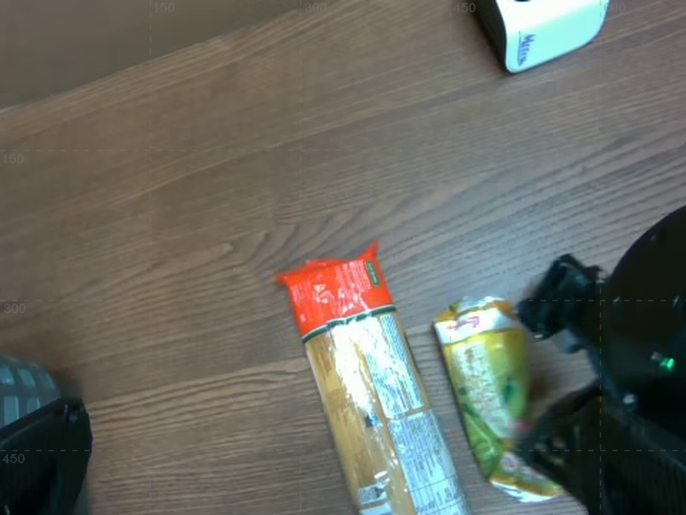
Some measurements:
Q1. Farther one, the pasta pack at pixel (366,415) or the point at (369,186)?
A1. The point at (369,186).

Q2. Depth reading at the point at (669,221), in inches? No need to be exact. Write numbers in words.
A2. Seven inches.

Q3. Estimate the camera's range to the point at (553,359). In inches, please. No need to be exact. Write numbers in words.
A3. Fourteen inches.

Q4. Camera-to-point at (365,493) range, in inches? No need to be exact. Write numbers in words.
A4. Thirteen inches.

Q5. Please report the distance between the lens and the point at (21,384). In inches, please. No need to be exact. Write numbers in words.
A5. Fourteen inches.

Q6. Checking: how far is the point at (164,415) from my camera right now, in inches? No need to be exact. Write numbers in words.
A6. Sixteen inches.

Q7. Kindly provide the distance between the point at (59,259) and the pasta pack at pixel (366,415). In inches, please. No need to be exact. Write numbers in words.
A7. Fifteen inches.

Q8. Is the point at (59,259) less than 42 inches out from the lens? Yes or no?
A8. Yes.

